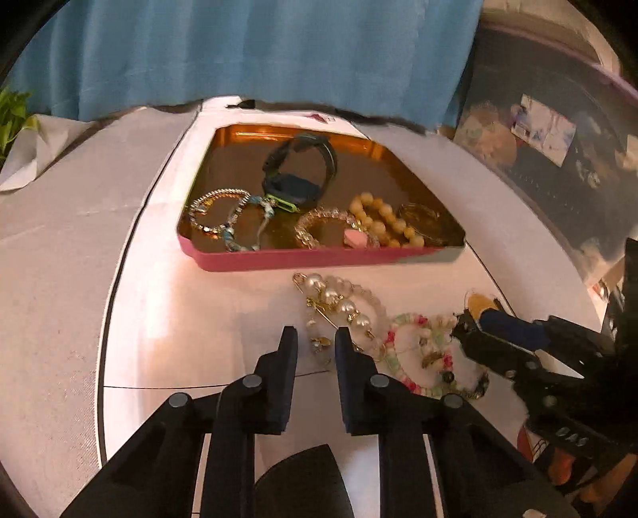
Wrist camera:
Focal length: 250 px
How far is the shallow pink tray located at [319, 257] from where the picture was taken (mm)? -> Approx. 160 mm
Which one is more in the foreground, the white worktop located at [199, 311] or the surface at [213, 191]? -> The white worktop located at [199, 311]
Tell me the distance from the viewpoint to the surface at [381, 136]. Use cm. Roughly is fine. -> Approx. 43 cm
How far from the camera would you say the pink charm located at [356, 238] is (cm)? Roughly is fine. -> Approx. 19 cm
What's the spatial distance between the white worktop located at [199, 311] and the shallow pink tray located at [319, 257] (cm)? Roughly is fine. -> Approx. 8 cm
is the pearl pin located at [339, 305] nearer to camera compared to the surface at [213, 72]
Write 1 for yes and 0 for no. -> 1
